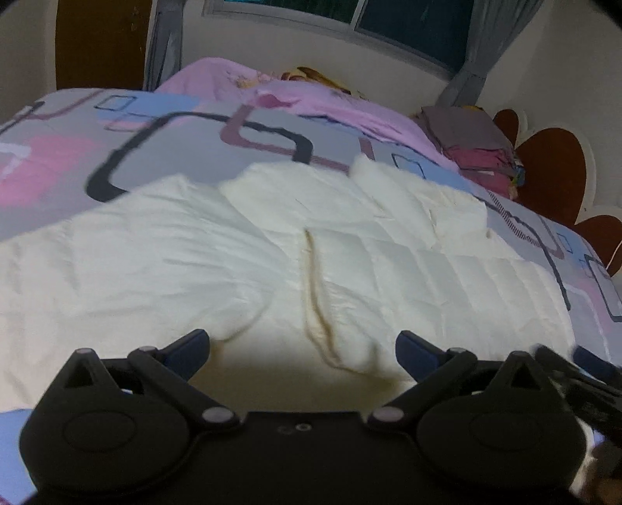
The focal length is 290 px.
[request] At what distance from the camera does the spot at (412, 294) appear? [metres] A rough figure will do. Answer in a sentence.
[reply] The picture puts the spot at (412, 294) at a depth of 0.2 metres.
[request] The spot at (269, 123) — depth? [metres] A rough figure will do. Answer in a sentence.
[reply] The distance from the camera to the spot at (269, 123) is 0.4 metres.
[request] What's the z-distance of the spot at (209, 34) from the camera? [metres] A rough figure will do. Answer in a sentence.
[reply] The spot at (209, 34) is at a depth of 1.2 metres.
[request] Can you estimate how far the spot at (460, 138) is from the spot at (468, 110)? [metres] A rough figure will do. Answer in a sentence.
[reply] In the real scene, the spot at (468, 110) and the spot at (460, 138) are separated by 0.3 metres, point to point.
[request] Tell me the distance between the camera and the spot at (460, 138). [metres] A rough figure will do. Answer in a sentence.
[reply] The estimated depth of the spot at (460, 138) from the camera is 1.2 metres.
